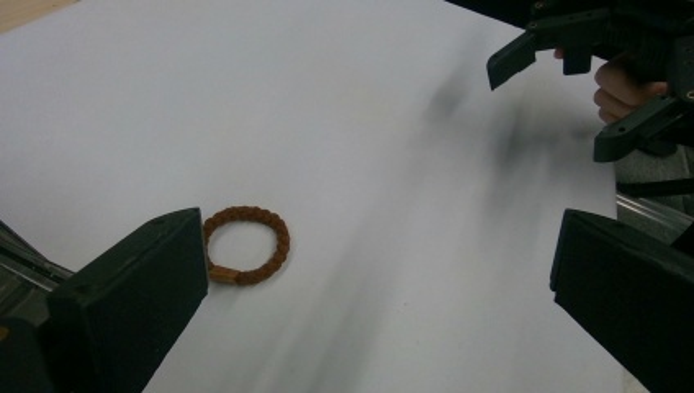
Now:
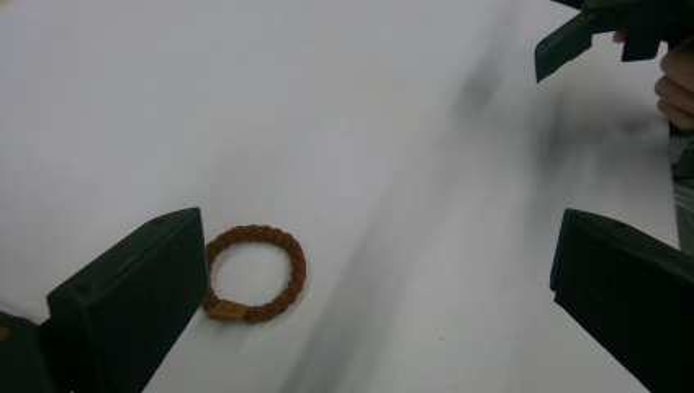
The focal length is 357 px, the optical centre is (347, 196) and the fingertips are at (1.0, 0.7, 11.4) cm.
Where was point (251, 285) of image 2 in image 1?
[242, 255]
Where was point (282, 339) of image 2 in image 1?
[268, 301]
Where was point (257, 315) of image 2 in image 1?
[247, 278]
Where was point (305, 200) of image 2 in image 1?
[290, 187]
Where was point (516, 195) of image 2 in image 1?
[479, 190]
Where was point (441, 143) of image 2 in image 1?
[412, 144]
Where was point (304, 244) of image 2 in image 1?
[288, 222]
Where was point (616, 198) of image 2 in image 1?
[566, 196]
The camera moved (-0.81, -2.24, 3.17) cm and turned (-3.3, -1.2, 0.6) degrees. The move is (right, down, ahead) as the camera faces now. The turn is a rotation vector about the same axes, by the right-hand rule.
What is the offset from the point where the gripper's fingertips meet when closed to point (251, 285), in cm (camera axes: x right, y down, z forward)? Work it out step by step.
Same point in image 1: (242, 255)
Lens distortion: small
Corrected for the turn = (242, 255) rotated by (3.3, 1.2, -0.6) degrees = (251, 235)
Parallax in y = 235 - 285 = -50 px
Pixels from centre = 235 - 196 = 39 px
Depth = (focal length * move down - pixels from centre * move ahead) / parallax = (357 * (-2.24) - 39 * 3.17) / (-50) = (-799.68 - 123.63) / (-50) = -923.31 / (-50) = 18.5 cm
Right of the camera = (x - centre x) * depth / focal length = (251 - 347) * 18.5 / 357 = -5.0 cm
Down from the camera = (y - centre y) * depth / focal length = (285 - 196) * 18.5 / 357 = 4.6 cm
Offset = (right, down, depth) - fingertips = (-5.0, 4.6, 18.5) - (1.0, 0.7, 11.4) = (-6.0, 3.9, 7.1) cm
Between the fingers? no
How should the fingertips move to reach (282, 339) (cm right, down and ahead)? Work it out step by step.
Same point in image 1: (268, 301)
Lens distortion: small
Corrected for the turn = (268, 301) rotated by (3.3, 1.2, -0.6) degrees = (278, 279)
Parallax in y = 279 - 339 = -60 px
Pixels from centre = 279 - 196 = 83 px
Depth = (focal length * move down - pixels from centre * move ahead) / parallax = (357 * (-2.24) - 83 * 3.17) / (-60) = (-799.68 - 263.11) / (-60) = -1062.79 / (-60) = 17.7 cm
Right of the camera = (x - centre x) * depth / focal length = (282 - 347) * 17.7 / 357 = -3.2 cm
Down from the camera = (y - centre y) * depth / focal length = (339 - 196) * 17.7 / 357 = 7.1 cm
Offset = (right, down, depth) - fingertips = (-3.2, 7.1, 17.7) - (1.0, 0.7, 11.4) = (-4.2, 6.4, 6.3) cm
Between the fingers? no
